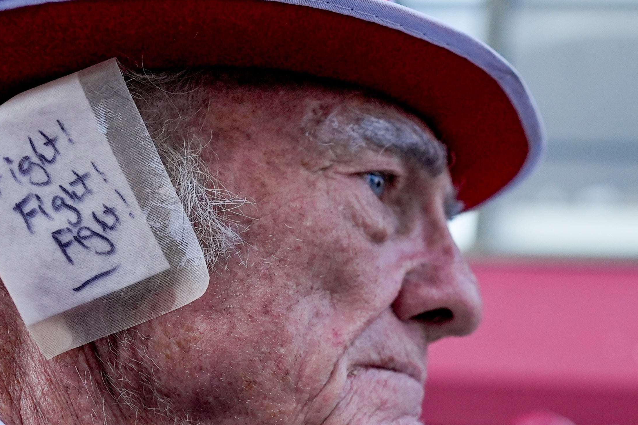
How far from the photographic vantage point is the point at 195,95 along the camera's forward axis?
128 centimetres

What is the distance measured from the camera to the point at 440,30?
4.26ft

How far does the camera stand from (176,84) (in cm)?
128

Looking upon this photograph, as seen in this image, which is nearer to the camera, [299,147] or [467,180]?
[299,147]

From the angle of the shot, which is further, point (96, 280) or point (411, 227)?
point (411, 227)

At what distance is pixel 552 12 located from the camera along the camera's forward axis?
24.0 feet

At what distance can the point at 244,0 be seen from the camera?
46.4 inches

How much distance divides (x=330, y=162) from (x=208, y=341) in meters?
0.27

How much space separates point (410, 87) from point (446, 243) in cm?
22

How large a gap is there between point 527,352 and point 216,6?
4.86 m

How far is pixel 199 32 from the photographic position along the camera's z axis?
1224 millimetres

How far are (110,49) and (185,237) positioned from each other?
25cm

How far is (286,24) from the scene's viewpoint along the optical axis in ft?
3.98

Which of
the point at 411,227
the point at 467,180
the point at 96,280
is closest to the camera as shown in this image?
the point at 96,280

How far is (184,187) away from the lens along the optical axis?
122 cm

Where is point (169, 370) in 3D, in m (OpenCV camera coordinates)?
(-0.17, 0.18, 1.17)

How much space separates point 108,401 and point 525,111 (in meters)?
0.78

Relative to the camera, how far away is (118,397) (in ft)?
3.93

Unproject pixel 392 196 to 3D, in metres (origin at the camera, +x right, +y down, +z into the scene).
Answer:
(0.10, -0.02, 1.36)

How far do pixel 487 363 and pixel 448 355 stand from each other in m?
0.23

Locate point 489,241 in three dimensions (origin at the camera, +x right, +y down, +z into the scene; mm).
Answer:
(1180, 199, 6928)

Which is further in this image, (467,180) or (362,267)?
(467,180)

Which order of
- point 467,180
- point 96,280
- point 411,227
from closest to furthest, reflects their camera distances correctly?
point 96,280 < point 411,227 < point 467,180
